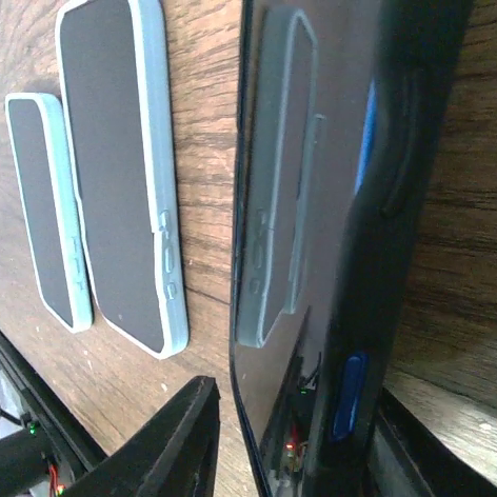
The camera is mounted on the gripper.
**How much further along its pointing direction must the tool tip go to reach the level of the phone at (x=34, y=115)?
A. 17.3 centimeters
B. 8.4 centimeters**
A

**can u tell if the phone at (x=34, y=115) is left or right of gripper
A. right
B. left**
B

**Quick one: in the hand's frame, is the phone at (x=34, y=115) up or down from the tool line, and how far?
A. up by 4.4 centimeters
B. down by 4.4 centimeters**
A

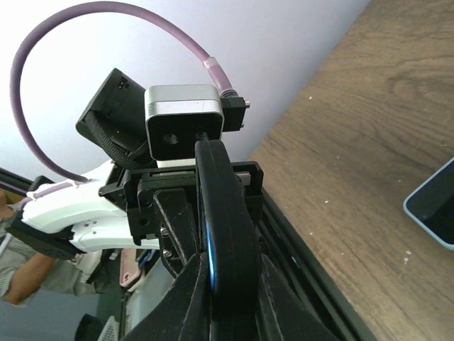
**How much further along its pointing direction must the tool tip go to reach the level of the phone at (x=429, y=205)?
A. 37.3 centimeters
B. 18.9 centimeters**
B

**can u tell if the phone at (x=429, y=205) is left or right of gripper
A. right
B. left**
A

